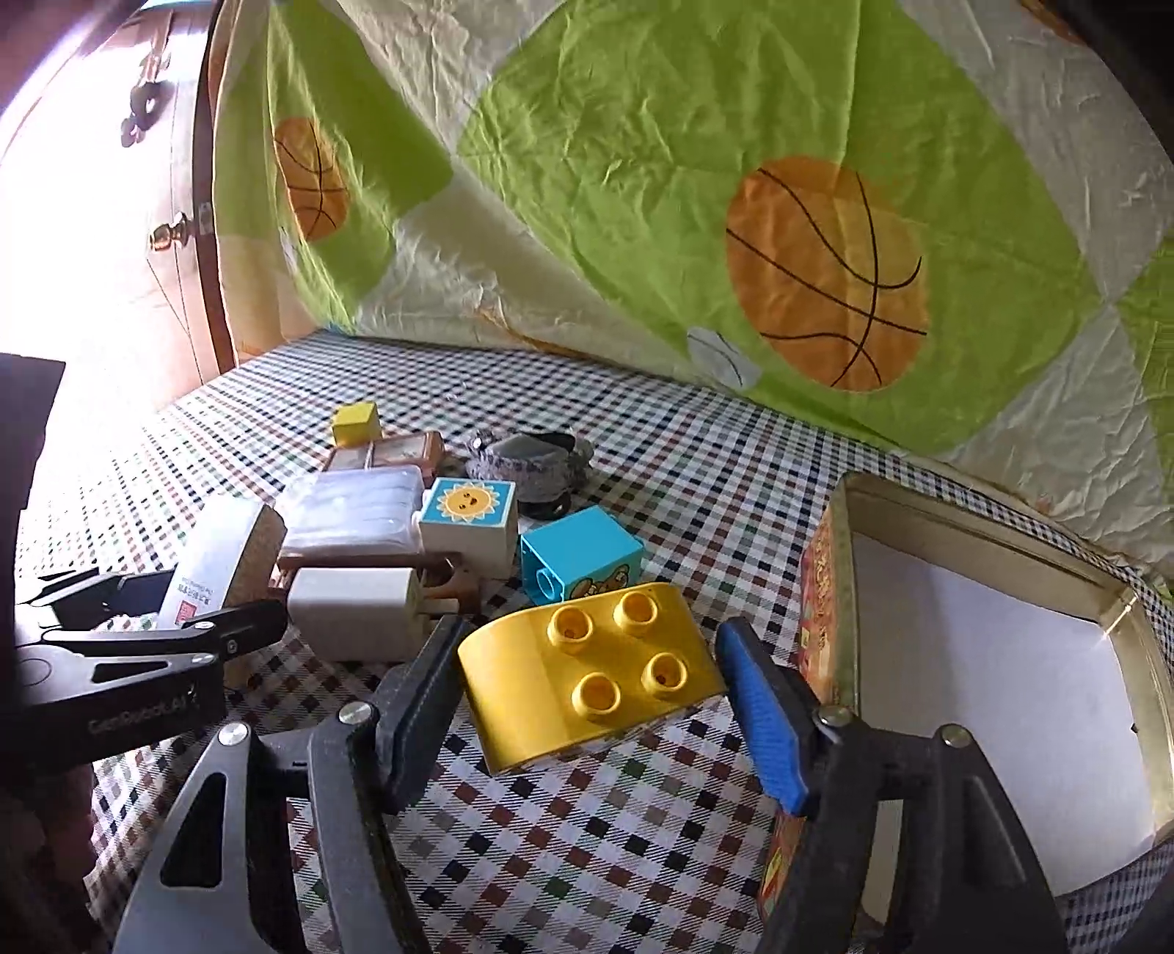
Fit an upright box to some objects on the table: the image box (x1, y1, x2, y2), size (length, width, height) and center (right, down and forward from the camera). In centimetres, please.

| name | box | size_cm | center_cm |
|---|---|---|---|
| white toy block | [418, 477, 518, 580] | [4.1, 3.1, 3.1] | [-4.9, 2.5, 19.4] |

